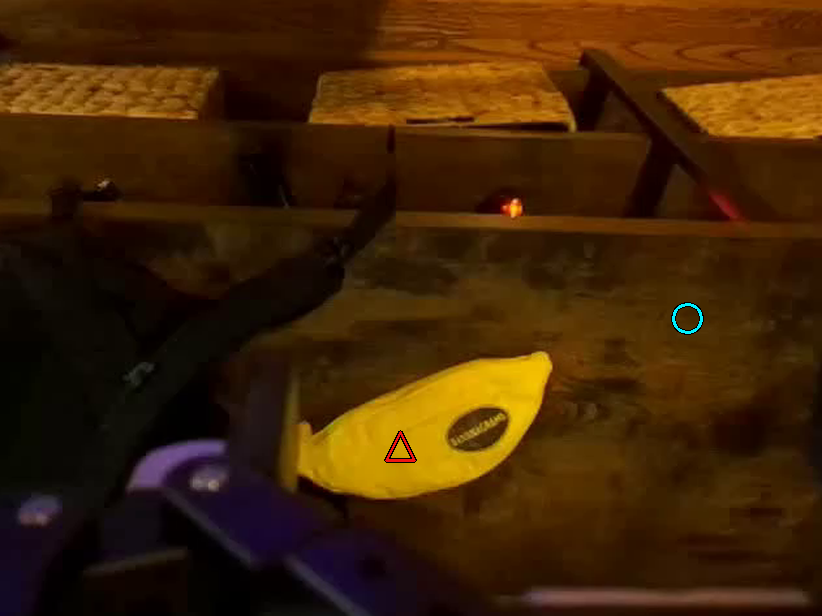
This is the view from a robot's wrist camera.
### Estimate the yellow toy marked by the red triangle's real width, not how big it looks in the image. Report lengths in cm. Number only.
8.7

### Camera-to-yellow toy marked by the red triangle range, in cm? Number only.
72.7

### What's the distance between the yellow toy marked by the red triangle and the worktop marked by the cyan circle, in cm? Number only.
24.1

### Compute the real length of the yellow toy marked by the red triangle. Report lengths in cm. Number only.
19.6

